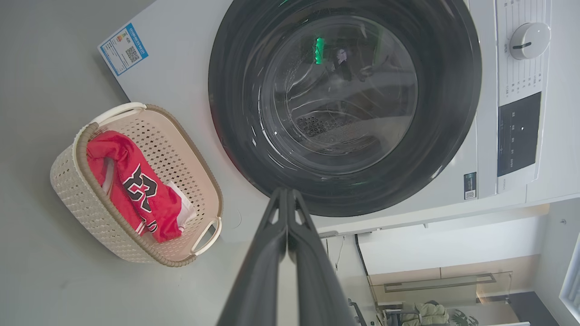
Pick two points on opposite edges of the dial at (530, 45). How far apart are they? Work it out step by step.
Real size: about 5.3 cm
Edge pixels: (530, 23), (530, 59)
Apparent size = 59 - 23 = 36 px
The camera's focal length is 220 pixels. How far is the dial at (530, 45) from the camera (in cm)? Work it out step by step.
Distance = focal length * real size / apparent size = 220 * 5.3 / 36 = 32.4 cm
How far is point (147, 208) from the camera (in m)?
0.401
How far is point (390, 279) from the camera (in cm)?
307.9
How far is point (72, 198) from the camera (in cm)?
31.7
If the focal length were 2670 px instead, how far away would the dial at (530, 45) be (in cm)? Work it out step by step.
Distance = focal length * real size / apparent size = 2670 * 5.3 / 36 = 393.1 cm
